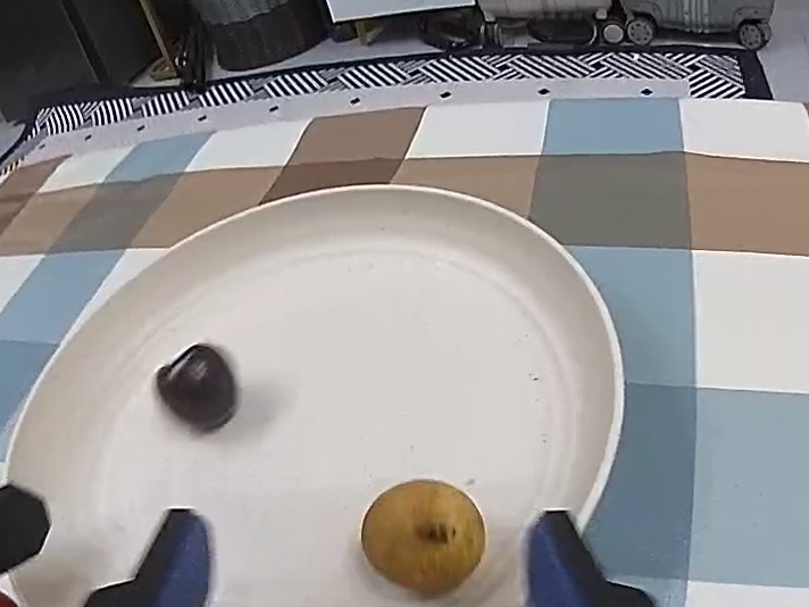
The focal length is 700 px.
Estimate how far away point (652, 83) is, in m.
1.168
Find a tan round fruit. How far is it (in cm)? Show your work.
Location: (423, 537)
Edges: (376, 499), (473, 572)
Apparent span = sqrt((473 - 376)^2 + (572 - 499)^2) = 121 px
Physical span: about 3.0 cm
Depth = focal length * physical span / apparent span = 700 * 3.0 / 121 = 17.4 cm
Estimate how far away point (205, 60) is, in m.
1.796
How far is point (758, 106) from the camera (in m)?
0.283
